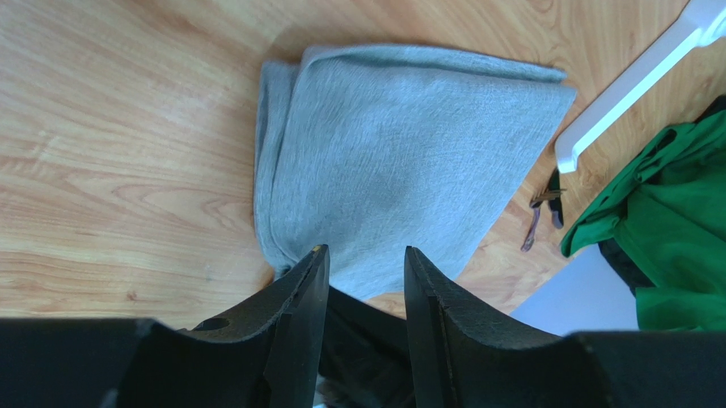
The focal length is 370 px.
Q: With respect to the gripper, is the cloth at x=406, y=129 located on the left or on the right? Tell me briefly.
A: Hmm, right.
